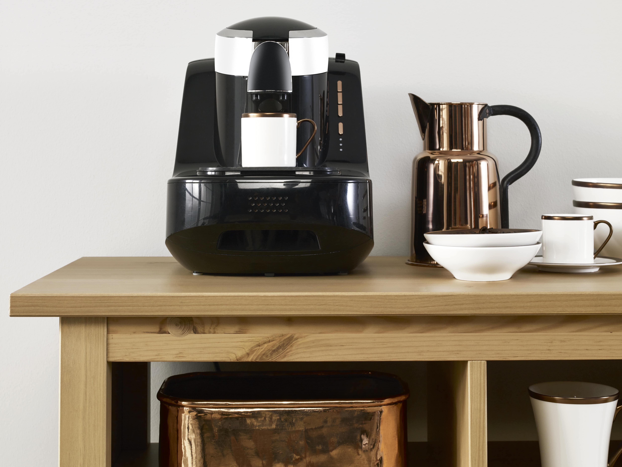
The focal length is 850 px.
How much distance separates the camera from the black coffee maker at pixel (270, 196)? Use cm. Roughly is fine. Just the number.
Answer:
94
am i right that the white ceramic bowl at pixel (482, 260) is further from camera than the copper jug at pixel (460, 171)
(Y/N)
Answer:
N.
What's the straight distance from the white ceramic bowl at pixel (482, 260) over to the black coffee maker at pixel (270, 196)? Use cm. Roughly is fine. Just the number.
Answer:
24
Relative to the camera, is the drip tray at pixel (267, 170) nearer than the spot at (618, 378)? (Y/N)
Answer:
Y.
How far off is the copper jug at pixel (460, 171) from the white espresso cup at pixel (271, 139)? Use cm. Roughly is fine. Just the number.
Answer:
25
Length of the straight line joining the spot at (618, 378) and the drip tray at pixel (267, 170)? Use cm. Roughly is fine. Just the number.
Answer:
66
